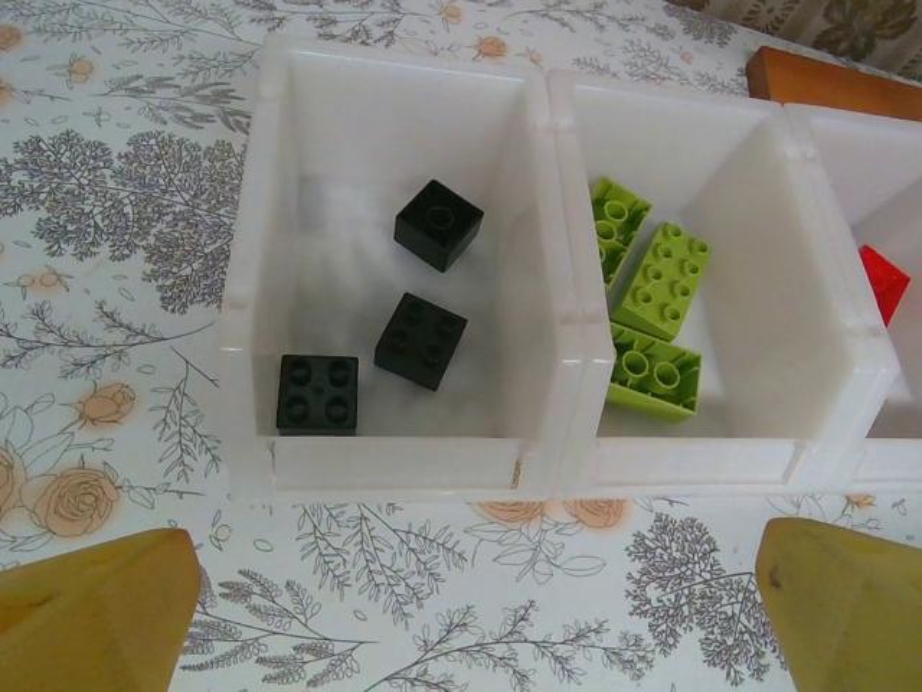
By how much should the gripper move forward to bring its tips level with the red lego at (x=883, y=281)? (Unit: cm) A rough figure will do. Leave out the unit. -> 23
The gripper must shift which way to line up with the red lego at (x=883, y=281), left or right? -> right
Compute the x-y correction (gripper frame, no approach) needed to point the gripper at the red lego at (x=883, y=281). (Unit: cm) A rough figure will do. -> right: 23, then down: 3
